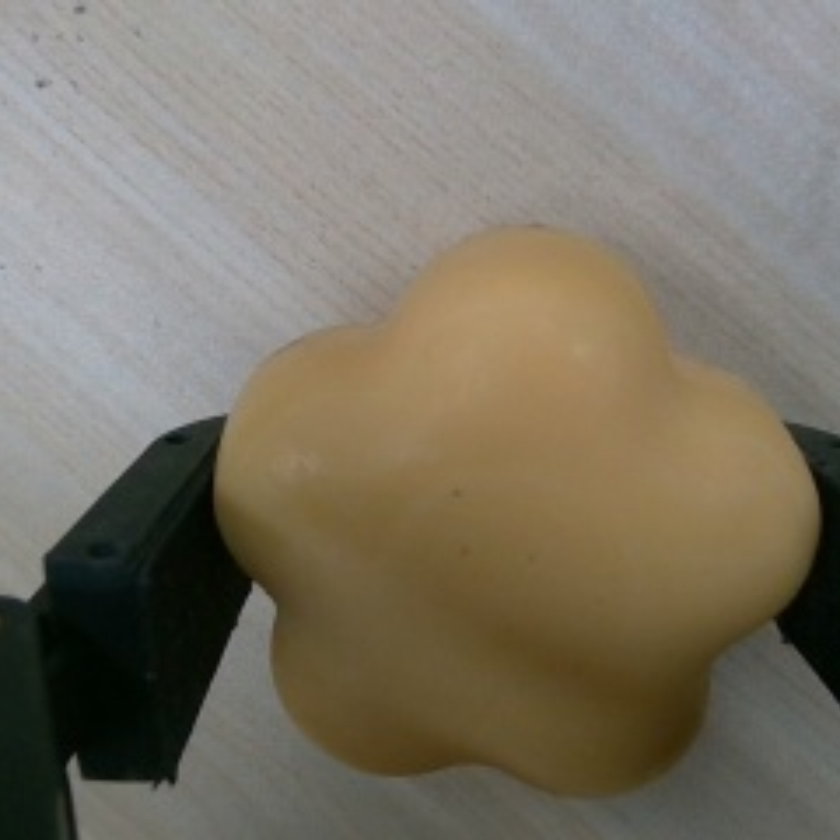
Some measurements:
(1) how wide is the yellow soap bar, more than 1 inch?
Solution: yes
(2) From this vantage point, how far off is the yellow soap bar?
Solution: ~2.6 inches
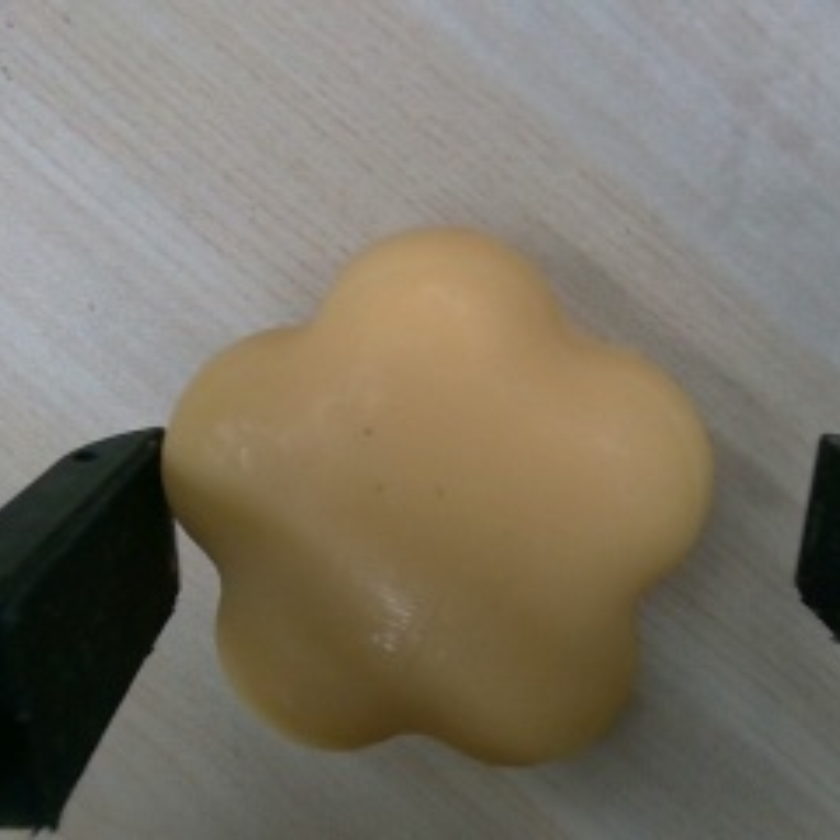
(3) From this vantage point, how far off is the yellow soap bar?
Solution: ~3.2 inches
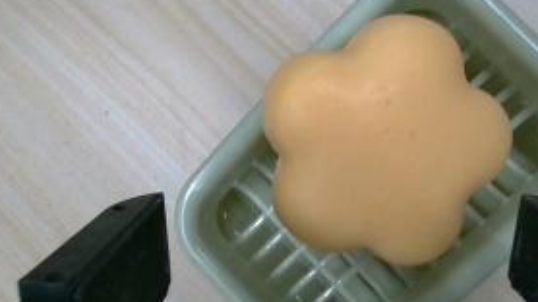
(4) From this vantage point, how far off is the orange lobed soap?
Solution: ~4.1 inches
